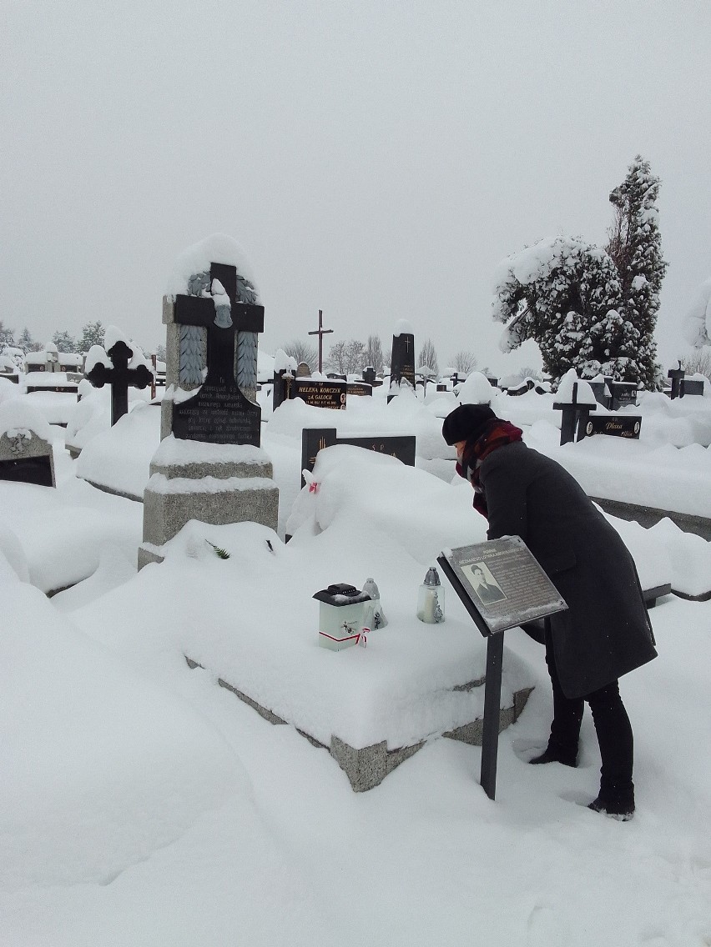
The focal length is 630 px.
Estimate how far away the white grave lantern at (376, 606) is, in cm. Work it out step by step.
Opposite edges: (367, 578), (380, 628)
True size ≈ 28.4 cm
Size in pixels = √((380 − 367)² + (628 − 578)²) = 52 px
Depth = focal length × true size / size in pixels = 630 × 28.4 / 52 = 344.1 cm
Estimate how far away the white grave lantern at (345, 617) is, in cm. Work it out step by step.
Opposite edges: (339, 583), (339, 650)
True size ≈ 33.5 cm
Size in pixels = 650 − 583 = 67 px
Depth = focal length × true size / size in pixels = 630 × 33.5 / 67 = 315.0 cm
